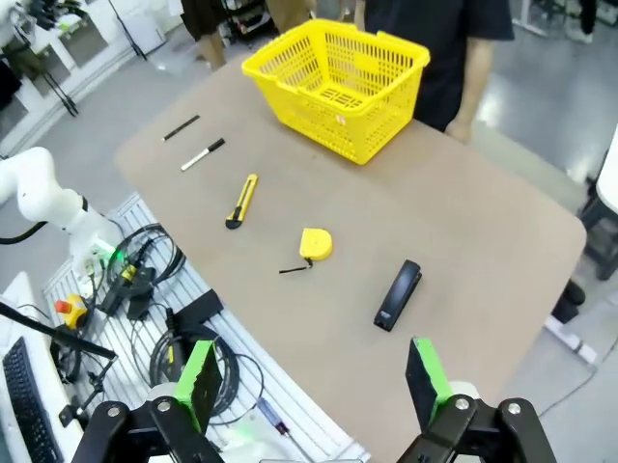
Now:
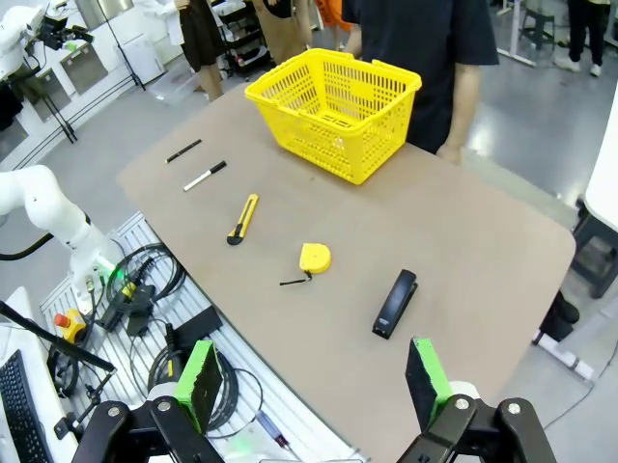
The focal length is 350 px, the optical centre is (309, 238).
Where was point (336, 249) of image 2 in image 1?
[338, 234]
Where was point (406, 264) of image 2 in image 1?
[409, 255]
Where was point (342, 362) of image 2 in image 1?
[342, 354]
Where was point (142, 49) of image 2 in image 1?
[142, 19]
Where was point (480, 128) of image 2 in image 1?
[489, 98]
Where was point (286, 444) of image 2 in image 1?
[286, 431]
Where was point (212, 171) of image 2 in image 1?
[210, 149]
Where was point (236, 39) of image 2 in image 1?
[237, 6]
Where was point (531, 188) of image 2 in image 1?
[541, 162]
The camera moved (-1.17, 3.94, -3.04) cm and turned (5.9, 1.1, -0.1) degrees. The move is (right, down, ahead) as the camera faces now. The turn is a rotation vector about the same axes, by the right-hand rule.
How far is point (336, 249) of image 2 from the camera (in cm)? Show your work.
Same point in image 1: (338, 234)
Lens distortion: small
With the camera's turn undone = (338, 234) rotated by (-5.9, -1.1, 0.1) degrees = (331, 270)
Parallax in y = 270 − 249 = 21 px
Pixels from centre = 270 − 238 = 32 px
Depth = (focal length × move down − pixels from centre × move ahead) / parallax = (350 × 3.94 − 32 × (-3.04)) / 21 = (1379 − (-97.28)) / 21 = 1476.28 / 21 = 70.3 cm
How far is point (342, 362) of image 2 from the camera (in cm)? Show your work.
Same point in image 1: (342, 354)
Lens distortion: small
With the camera's turn undone = (342, 354) rotated by (-5.9, -1.1, 0.1) degrees = (336, 395)
Parallax in y = 395 − 362 = 33 px
Pixels from centre = 395 − 238 = 157 px
Depth = (focal length × move down − pixels from centre × move ahead) / parallax = (350 × 3.94 − 157 × (-3.04)) / 33 = (1379 − (-477.28)) / 33 = 1856.28 / 33 = 56.3 cm
